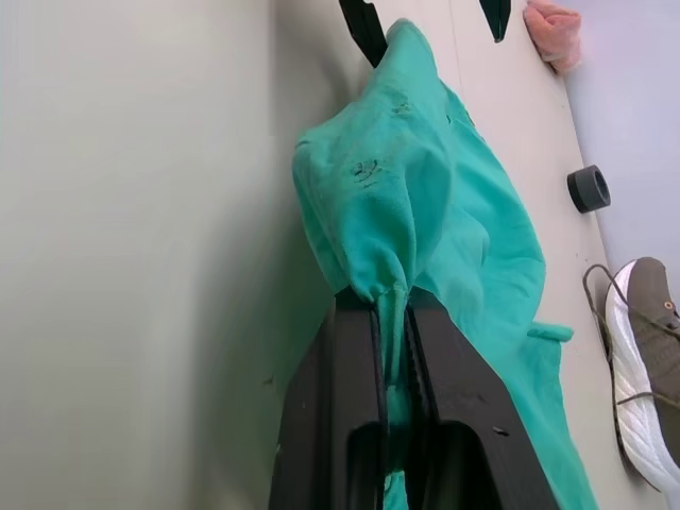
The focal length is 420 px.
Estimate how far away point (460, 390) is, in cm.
6.3
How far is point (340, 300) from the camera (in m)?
0.080
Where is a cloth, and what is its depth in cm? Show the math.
Location: (554, 26)
Edge pixels: (530, 36), (579, 36)
Apparent span = 579 - 530 = 49 px
Physical span ≈ 7.5 cm
Depth = focal length · physical span / apparent span = 420 · 7.5 / 49 = 64.3 cm
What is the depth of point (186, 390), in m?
0.142
